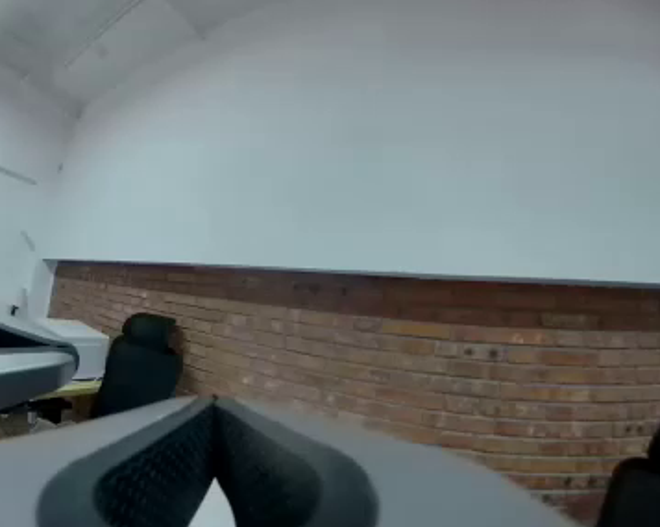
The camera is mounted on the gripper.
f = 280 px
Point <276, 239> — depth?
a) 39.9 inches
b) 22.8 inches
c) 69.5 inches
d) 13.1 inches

a

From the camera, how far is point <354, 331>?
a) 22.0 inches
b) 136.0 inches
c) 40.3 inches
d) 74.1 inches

c

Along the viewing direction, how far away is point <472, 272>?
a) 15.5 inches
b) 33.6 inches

b

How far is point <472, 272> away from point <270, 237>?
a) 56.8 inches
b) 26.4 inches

b

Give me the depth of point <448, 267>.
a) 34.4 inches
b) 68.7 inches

a

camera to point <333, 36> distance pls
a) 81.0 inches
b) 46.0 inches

b

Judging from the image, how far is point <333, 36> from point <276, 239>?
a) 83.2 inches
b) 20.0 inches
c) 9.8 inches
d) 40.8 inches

d

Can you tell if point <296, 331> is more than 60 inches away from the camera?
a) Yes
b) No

b

